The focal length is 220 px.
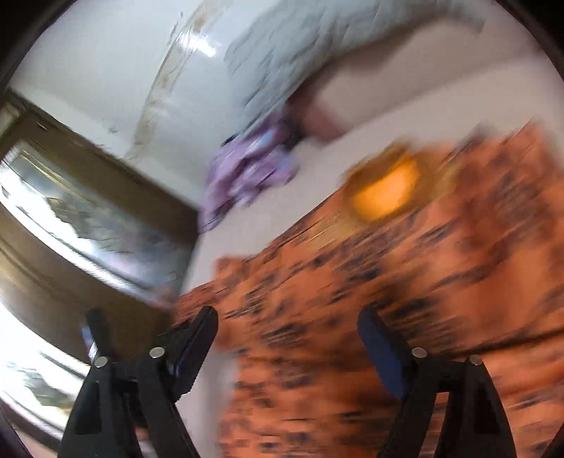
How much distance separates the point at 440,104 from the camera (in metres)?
0.228

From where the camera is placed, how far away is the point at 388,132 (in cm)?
29.8

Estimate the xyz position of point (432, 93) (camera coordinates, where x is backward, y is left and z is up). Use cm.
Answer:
(-25.2, -27.0, 28.4)

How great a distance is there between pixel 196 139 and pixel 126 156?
0.439 m

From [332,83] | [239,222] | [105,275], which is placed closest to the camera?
[332,83]

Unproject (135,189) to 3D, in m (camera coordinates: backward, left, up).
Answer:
(-0.903, 0.780, 0.304)

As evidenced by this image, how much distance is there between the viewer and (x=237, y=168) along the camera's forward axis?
50.8cm

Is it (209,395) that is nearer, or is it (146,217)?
(209,395)

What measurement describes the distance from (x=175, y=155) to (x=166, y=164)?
82 mm

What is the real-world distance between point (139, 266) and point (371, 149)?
1.016 m

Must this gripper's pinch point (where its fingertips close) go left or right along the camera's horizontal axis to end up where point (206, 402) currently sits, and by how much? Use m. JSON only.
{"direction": "left", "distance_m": 0.145}

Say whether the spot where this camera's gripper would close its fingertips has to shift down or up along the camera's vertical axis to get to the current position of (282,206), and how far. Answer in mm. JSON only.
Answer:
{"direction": "up", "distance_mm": 120}

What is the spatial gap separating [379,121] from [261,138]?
10.03 inches

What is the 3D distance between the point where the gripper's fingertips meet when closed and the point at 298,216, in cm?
26.1

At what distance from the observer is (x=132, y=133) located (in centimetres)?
85.1

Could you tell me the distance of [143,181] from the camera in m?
0.938

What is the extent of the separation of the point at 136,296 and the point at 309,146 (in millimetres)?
919

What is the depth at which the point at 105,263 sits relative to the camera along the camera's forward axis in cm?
72.5

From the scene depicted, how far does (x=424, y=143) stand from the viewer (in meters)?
0.229

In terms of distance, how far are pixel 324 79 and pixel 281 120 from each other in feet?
0.468

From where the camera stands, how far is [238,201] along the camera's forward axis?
2.103ft

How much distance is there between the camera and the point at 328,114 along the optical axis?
43.2cm

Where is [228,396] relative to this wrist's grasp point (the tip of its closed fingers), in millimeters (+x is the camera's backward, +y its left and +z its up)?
(-141, 90, -193)

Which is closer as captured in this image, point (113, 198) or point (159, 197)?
point (113, 198)

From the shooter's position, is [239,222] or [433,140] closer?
[433,140]

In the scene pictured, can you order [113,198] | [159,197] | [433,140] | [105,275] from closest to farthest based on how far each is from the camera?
[433,140] < [105,275] < [113,198] < [159,197]

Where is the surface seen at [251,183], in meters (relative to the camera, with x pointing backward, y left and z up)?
(-0.520, 0.084, 0.159)
